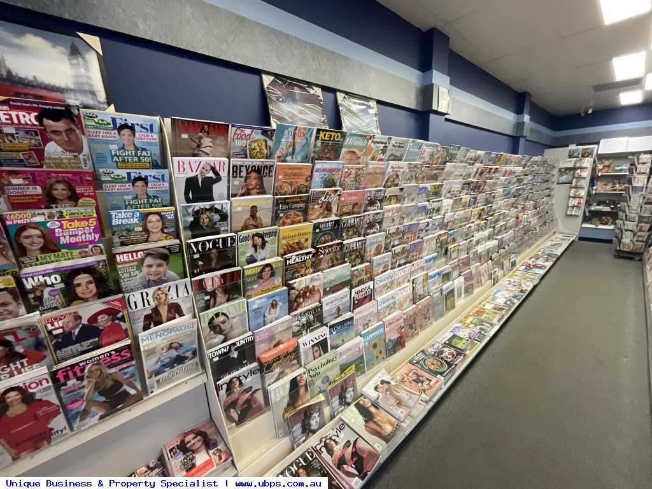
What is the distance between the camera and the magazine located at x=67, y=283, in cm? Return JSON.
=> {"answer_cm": 73.1}
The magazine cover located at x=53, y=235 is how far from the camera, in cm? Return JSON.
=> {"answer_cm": 71.3}
